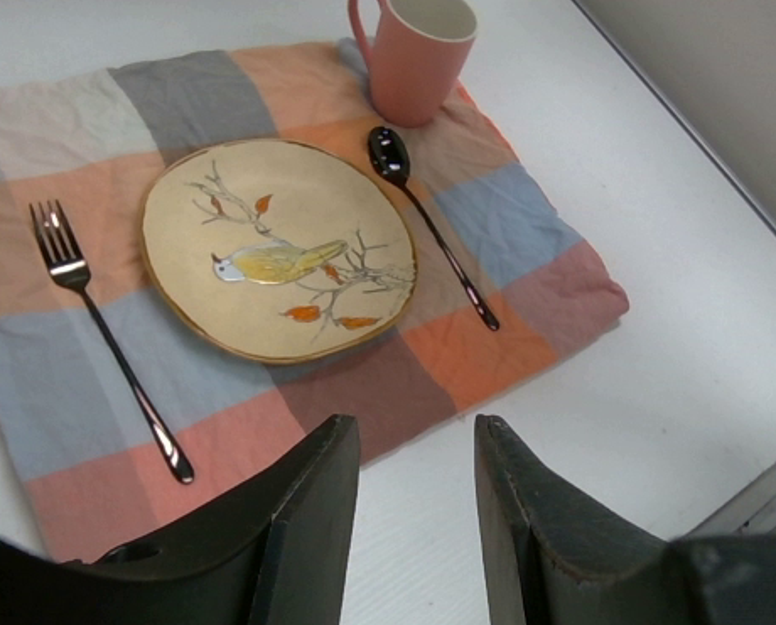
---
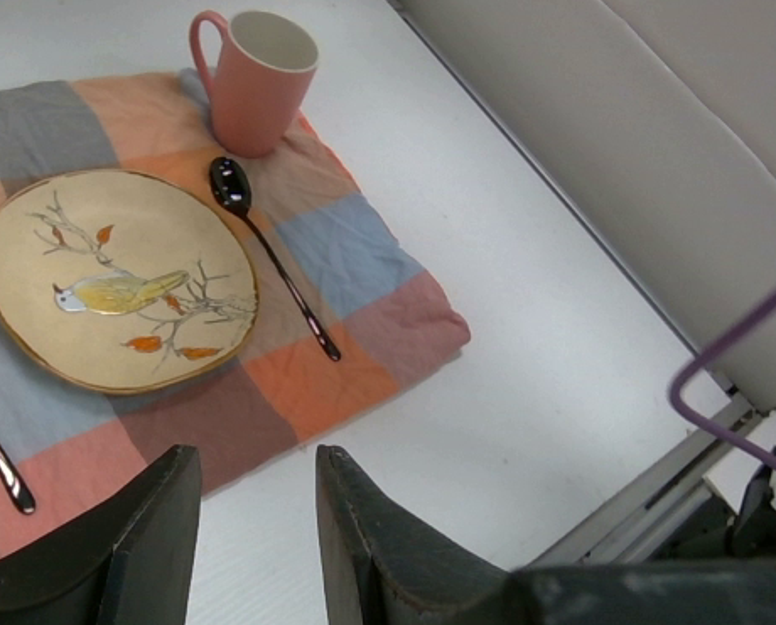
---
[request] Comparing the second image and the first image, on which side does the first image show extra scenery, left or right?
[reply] Left.
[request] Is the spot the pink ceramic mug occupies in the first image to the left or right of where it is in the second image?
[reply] Right.
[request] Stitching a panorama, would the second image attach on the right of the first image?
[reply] Yes.
